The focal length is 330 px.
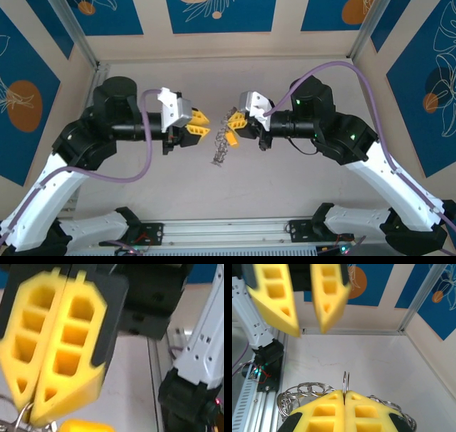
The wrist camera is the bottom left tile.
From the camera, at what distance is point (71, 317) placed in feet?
0.465

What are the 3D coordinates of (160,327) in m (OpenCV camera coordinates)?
(0.025, -0.011, 0.185)

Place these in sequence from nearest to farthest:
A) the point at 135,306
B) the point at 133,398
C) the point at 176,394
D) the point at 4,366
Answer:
the point at 4,366 → the point at 135,306 → the point at 176,394 → the point at 133,398

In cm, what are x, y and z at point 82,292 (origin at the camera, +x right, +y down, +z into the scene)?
(-1.2, -2.3, 13.8)

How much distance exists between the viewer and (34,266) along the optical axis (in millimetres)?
141

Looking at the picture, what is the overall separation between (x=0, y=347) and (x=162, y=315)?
88mm

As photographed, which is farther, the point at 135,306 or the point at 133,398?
the point at 133,398

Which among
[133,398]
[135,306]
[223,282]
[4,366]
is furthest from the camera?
[133,398]

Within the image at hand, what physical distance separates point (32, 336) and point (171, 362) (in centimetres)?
65.3

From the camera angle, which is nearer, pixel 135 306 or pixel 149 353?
pixel 135 306

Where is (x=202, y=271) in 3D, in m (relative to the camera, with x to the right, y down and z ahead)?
(0.195, -0.168, 0.765)

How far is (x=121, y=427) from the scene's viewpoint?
0.627 meters

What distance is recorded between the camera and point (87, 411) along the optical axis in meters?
0.654

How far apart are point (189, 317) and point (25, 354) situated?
739 mm

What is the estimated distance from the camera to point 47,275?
139 mm

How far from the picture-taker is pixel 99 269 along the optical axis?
0.141m

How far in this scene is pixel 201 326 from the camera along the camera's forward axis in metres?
0.495

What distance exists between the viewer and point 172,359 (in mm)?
776

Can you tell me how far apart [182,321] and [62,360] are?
2.425 ft

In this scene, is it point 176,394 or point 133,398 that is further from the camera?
point 133,398

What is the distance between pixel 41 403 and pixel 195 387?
0.406 m

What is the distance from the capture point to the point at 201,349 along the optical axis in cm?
49.6
